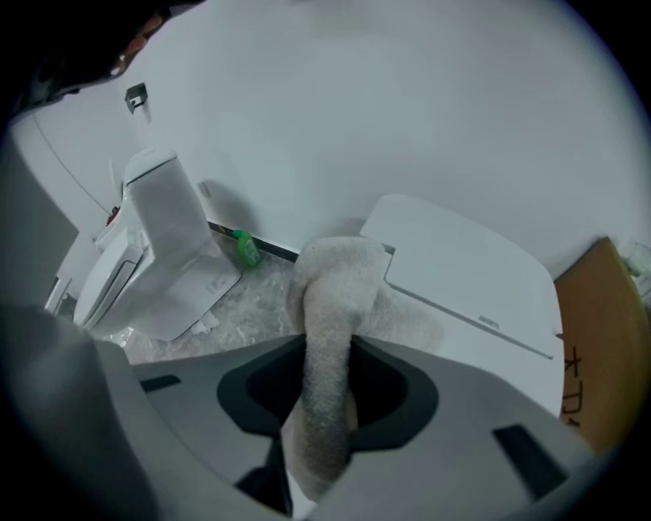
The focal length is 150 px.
The cloth at (331, 327) has a depth from the camera of 9.6 centimeters.
From the lens, the lid at (468, 271) is about 15.1 centimeters away.
The segment joining the cloth at (331, 327) and the lid at (468, 271) has a length of 18.3 centimeters.
The Euclidean distance from the spot at (246, 332) to the spot at (408, 161) measures 80.0 centimeters.
The spot at (408, 161) sits 26.7 centimeters from the camera.
